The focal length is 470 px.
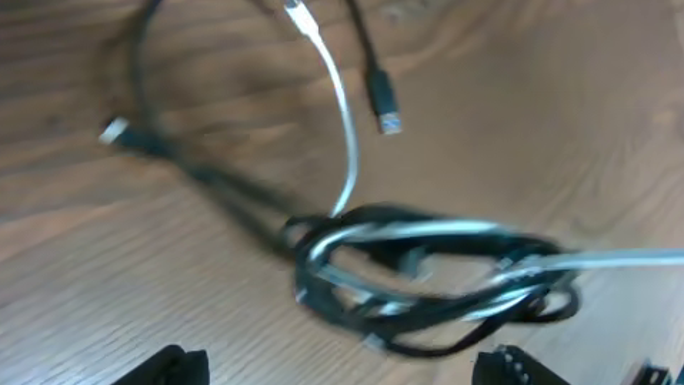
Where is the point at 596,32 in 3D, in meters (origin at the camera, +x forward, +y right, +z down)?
(0.503, 0.275, -0.174)

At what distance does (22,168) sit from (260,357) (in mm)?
139

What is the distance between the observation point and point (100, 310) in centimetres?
19.8

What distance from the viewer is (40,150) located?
192mm

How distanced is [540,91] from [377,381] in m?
0.297

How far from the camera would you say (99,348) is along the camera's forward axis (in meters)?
0.196

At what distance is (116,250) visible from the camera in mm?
204

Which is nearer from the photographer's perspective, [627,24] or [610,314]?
[610,314]

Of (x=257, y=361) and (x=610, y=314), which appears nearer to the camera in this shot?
(x=257, y=361)

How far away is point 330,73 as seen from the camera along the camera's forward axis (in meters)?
0.284

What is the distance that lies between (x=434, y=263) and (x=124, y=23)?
0.232 m

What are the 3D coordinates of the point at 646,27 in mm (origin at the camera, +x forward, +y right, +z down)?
(586, 384, -208)

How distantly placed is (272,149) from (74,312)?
122 mm

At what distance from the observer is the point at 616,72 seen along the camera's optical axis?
1.713ft

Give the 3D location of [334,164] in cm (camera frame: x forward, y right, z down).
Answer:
(27.9, -0.4, -1.6)

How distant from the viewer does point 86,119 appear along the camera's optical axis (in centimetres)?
20.4

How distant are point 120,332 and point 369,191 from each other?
15.8 cm

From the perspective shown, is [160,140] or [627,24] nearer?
[160,140]

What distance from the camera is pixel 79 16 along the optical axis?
0.677ft

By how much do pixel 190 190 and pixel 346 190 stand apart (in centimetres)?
9.4

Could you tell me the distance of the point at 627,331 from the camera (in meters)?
0.478

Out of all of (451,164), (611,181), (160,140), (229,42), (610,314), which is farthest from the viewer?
(611,181)

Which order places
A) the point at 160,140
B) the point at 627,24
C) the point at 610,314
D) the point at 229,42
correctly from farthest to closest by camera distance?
the point at 627,24, the point at 610,314, the point at 229,42, the point at 160,140
